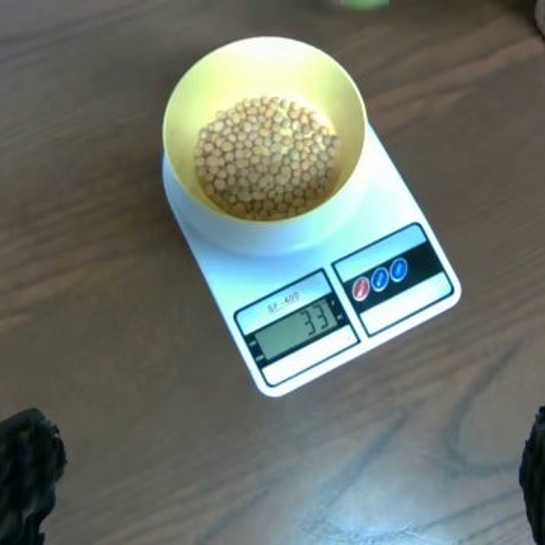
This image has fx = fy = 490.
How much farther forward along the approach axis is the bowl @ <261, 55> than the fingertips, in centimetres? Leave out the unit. 26.1
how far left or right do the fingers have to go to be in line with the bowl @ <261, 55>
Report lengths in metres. left 0.021
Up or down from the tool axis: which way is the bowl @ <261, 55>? up
